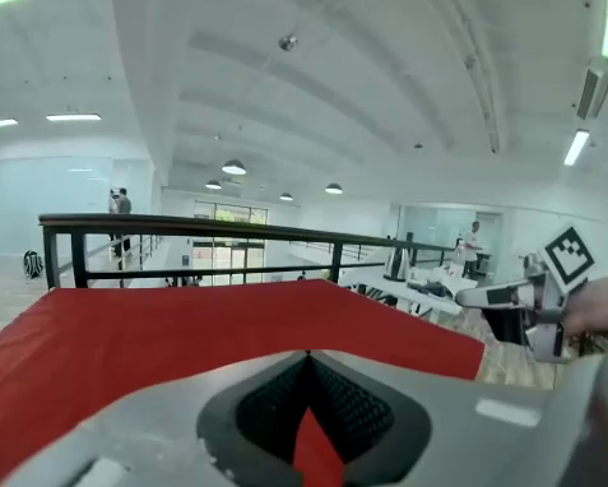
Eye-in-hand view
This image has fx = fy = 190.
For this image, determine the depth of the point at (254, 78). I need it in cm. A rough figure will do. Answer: roughly 286 centimeters
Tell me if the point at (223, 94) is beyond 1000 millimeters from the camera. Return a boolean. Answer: true
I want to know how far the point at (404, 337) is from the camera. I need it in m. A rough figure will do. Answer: roughly 0.46 meters
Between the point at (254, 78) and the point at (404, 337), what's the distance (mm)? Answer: roughly 4215 millimeters
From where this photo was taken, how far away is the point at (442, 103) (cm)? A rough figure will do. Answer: roughly 264 centimeters
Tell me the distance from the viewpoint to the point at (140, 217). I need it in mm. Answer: roughly 627 millimeters
